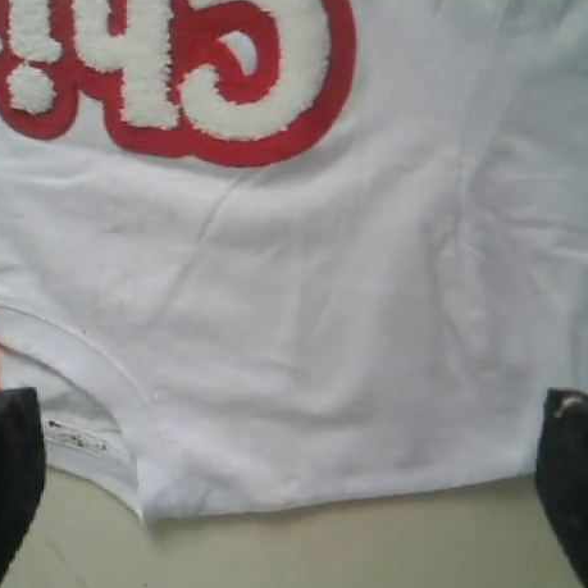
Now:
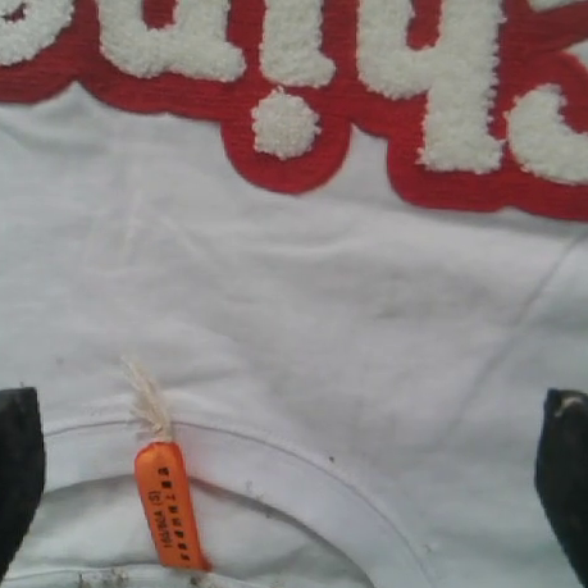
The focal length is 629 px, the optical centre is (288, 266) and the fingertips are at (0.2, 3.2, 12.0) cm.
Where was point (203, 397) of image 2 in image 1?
out of view
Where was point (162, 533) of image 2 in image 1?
out of view
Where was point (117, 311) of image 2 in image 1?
out of view
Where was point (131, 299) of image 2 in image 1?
out of view
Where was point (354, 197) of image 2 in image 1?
[85, 144]
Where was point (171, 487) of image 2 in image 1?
out of view
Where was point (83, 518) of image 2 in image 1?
out of view
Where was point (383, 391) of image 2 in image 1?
[113, 285]
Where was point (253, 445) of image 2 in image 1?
[30, 319]
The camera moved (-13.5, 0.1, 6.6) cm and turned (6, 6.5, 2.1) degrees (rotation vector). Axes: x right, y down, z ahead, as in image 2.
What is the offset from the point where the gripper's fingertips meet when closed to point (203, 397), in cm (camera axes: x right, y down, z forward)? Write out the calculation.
Same point in image 1: out of view, so can't triangulate
Depth ~ 20.1 cm
Right of the camera = (x - centre x) * depth / focal length = (203 - 288) * 20.1 / 629 = -2.7 cm
Down from the camera = (y - centre y) * depth / focal length = (397 - 266) * 20.1 / 629 = 4.2 cm
From the fingertips = (right, down, depth) - fingertips = (-2.7, 4.2, 20.1) - (0.2, 3.2, 12.0) = (-2.9, 1.0, 8.1) cm
Would the fingertips close on that exact spot? no
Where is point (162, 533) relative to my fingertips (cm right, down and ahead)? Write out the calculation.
Same point in image 1: out of view, so can't triangulate
Depth ~ 19.6 cm
Right of the camera = (x - centre x) * depth / focal length = (162 - 288) * 19.6 / 629 = -3.9 cm
Down from the camera = (y - centre y) * depth / focal length = (533 - 266) * 19.6 / 629 = 8.3 cm
From the fingertips = (right, down, depth) - fingertips = (-3.9, 8.3, 19.6) - (0.2, 3.2, 12.0) = (-4.1, 5.1, 7.6) cm
Would the fingertips close on that exact spot? no
